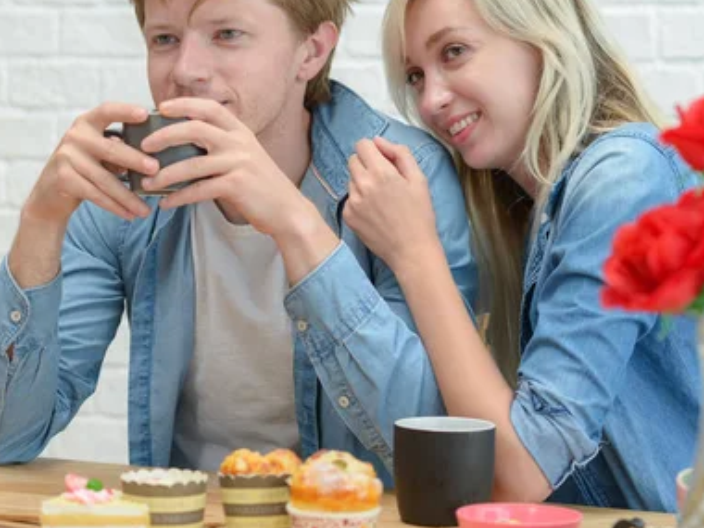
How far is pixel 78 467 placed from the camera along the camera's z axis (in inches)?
62.3

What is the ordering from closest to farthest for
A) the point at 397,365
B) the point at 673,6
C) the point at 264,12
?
the point at 397,365 → the point at 264,12 → the point at 673,6

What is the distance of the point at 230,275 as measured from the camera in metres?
1.78

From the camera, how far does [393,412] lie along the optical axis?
1468mm

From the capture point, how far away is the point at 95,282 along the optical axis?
5.86ft

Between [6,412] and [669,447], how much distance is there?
0.68 meters

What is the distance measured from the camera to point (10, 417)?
1.60 meters

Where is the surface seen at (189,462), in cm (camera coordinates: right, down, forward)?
(-19, 23, 178)

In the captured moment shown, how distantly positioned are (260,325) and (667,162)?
501 millimetres

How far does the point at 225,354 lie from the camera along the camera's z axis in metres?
1.75

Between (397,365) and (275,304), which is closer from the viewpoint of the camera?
(397,365)

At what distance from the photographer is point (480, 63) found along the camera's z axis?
165 cm

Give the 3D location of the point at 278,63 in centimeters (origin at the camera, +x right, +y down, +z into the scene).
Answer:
(-8, -23, 174)

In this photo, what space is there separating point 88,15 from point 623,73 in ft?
4.20

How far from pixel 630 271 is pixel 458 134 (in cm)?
86

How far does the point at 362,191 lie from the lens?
156 cm

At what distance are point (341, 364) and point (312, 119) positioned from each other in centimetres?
48

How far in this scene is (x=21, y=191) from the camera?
2.74 m

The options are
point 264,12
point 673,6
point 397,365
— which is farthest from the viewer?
point 673,6

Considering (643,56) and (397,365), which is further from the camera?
(643,56)

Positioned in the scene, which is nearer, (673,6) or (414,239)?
(414,239)

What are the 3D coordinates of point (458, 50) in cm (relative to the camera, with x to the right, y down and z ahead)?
(12, -23, 167)

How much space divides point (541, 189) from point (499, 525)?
0.58 metres
